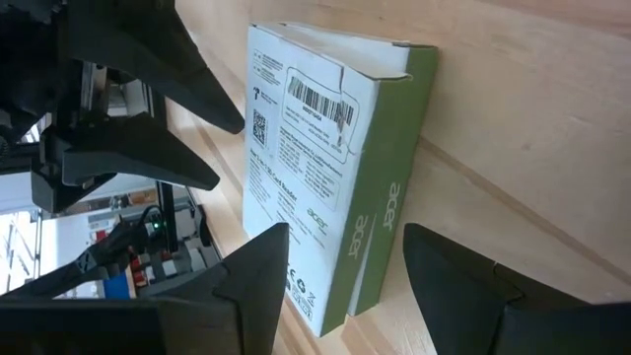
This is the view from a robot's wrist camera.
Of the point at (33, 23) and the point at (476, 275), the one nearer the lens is the point at (476, 275).
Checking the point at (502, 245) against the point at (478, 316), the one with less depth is the point at (478, 316).
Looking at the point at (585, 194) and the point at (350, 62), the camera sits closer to the point at (585, 194).
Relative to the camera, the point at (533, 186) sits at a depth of 4 inches.
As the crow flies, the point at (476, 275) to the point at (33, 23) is 8 inches.
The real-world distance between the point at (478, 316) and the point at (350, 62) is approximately 3 inches.
